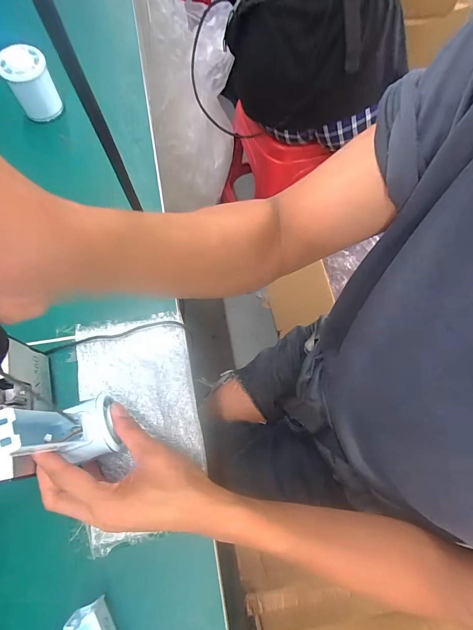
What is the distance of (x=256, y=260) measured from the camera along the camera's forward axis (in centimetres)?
28.9

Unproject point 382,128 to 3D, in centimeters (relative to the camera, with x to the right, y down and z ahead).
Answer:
(9.9, -12.3, 23.5)

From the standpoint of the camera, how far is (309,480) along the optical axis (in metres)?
0.43

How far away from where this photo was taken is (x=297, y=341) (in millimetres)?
528

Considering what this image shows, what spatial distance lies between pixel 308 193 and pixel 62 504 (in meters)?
0.33

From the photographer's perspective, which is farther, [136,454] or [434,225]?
[136,454]

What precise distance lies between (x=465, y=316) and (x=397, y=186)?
10.0cm

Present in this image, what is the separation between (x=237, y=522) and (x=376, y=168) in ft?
0.97

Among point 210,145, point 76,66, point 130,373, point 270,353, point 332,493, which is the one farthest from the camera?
point 210,145

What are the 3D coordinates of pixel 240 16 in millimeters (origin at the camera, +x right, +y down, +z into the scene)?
(6, -583, 711)

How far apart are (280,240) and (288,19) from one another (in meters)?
0.56

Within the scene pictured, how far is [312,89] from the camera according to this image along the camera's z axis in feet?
2.24

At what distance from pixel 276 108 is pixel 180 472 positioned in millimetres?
781

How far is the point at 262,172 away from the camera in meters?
0.96

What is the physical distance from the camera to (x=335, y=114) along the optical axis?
731 mm

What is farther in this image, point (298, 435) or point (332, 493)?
point (298, 435)

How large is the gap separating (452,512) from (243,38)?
2.953 ft

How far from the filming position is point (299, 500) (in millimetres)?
413

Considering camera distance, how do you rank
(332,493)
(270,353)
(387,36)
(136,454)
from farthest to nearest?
1. (387,36)
2. (270,353)
3. (332,493)
4. (136,454)

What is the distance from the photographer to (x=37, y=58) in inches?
16.70

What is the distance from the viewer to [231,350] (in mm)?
1066

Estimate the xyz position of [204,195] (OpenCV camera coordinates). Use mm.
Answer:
(-101, -356, 1032)

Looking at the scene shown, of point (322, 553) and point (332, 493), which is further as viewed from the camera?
point (332, 493)
